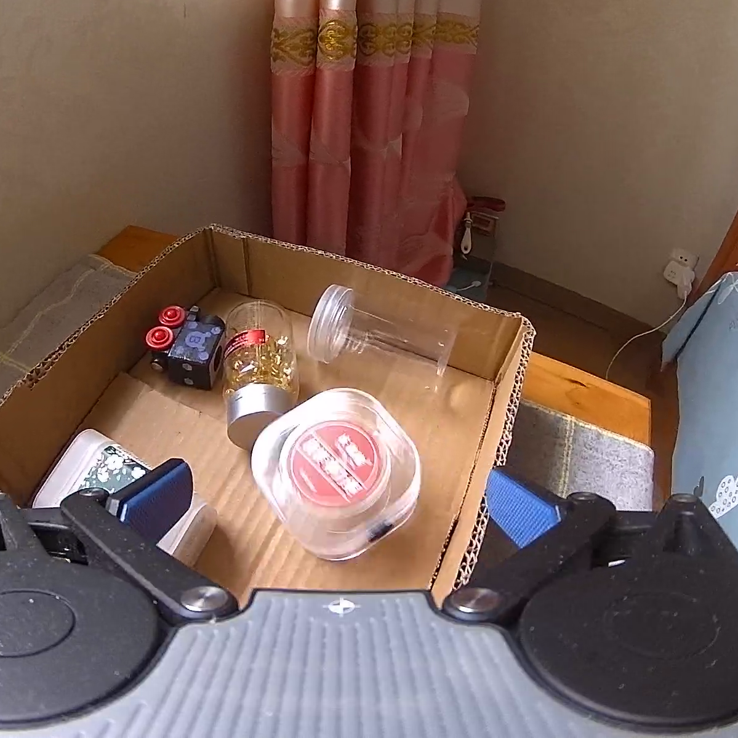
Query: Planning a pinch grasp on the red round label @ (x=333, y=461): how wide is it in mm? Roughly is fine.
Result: Somewhere near 44 mm.
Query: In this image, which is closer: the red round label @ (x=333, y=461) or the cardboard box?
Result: The closer one is the red round label.
